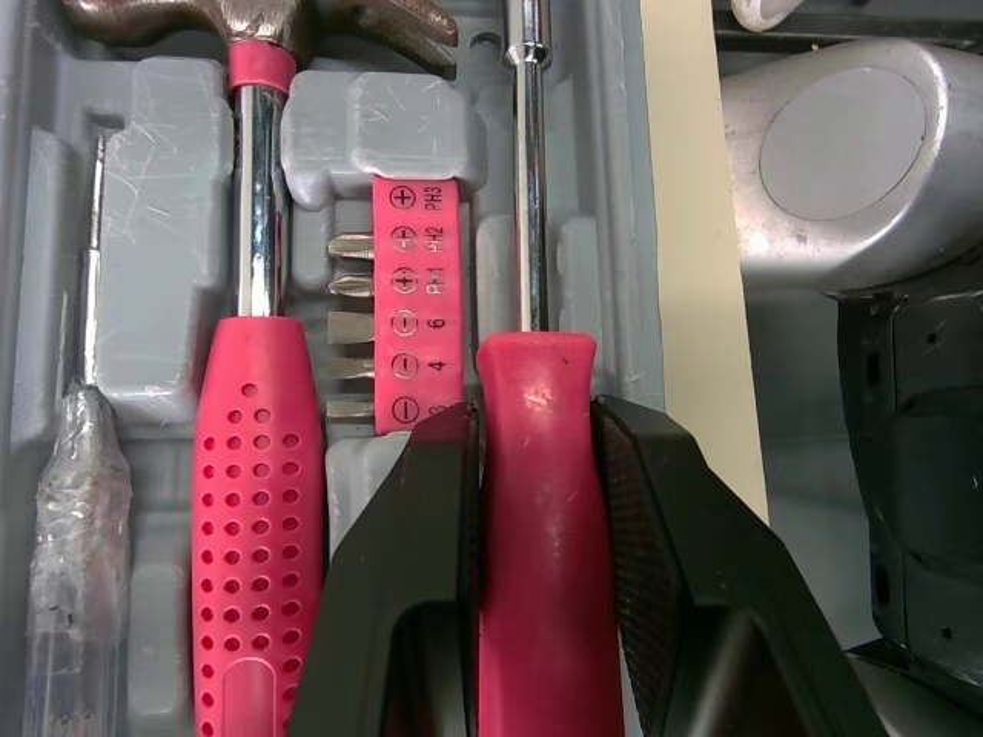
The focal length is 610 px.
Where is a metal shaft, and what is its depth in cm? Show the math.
Location: (261, 203)
Opposite edges: (261, 86), (261, 315)
Size in pixels = 315 - 86 = 229 px
Physical size ≈ 4.4 cm
Distance from the camera = focal length · physical size / size in pixels = 610 · 4.4 / 229 = 11.7 cm
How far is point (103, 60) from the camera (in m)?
0.116
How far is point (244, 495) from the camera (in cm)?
10.4
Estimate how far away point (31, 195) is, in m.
0.108
